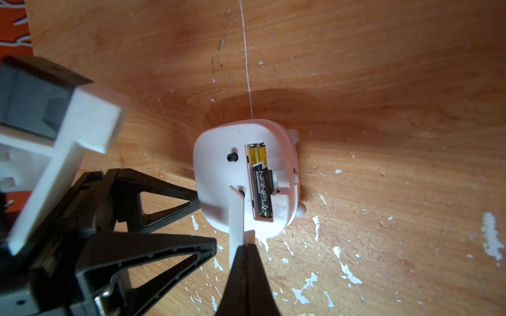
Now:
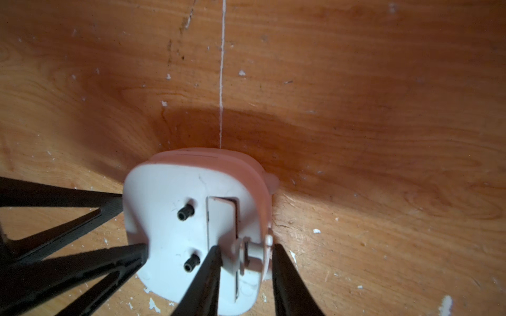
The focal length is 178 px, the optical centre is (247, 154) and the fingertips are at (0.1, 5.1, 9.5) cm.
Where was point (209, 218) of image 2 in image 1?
[248, 160]
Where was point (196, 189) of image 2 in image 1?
[237, 140]
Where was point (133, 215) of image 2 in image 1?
[200, 170]
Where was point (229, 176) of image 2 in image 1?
[257, 125]
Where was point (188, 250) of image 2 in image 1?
[235, 185]
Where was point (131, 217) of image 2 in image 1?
[198, 172]
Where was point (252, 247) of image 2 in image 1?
[281, 179]
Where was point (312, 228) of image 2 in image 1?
[334, 170]
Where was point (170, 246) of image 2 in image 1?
[224, 186]
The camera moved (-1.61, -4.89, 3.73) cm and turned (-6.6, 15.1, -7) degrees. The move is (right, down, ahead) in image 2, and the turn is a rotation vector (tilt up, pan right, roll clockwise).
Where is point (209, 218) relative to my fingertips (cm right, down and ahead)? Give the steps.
Match in image 1: (248, 160)
Lens distortion: small
With the camera's turn undone = (248, 160) rotated by (6.6, -15.1, 7) degrees = (201, 136)
Disparity in y = 136 - 218 = -82 px
Pixels from centre = 136 - 154 = -18 px
Depth = (focal length · move down - pixels from centre · move ahead) / disparity = (178 · (-4.89) - (-18) · 3.73) / (-82) = (-870.42 - (-67.14)) / (-82) = -803.28 / (-82) = 9.8 cm
Right of the camera ≈ -2.1 cm
Down from the camera ≈ 3.3 cm
Offset = (right, down, depth) - fingertips = (-2.1, 3.3, 9.8) - (0.1, 5.1, 9.5) = (-2.2, -1.8, 0.3) cm
Between the fingers? maybe
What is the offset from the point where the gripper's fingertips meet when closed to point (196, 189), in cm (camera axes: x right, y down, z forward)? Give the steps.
Match in image 1: (237, 140)
Lens distortion: small
With the camera's turn undone = (237, 140) rotated by (6.6, -15.1, 7) degrees = (191, 114)
Disparity in y = 114 - 189 = -75 px
Pixels from centre = 114 - 154 = -40 px
Depth = (focal length · move down - pixels from centre · move ahead) / disparity = (178 · (-4.89) - (-40) · 3.73) / (-75) = (-870.42 - (-149.2)) / (-75) = -721.22 / (-75) = 9.6 cm
Right of the camera ≈ -2.8 cm
Down from the camera ≈ 1.7 cm
Offset = (right, down, depth) - fingertips = (-2.8, 1.7, 9.6) - (0.1, 5.1, 9.5) = (-2.9, -3.4, 0.1) cm
Between the fingers? no
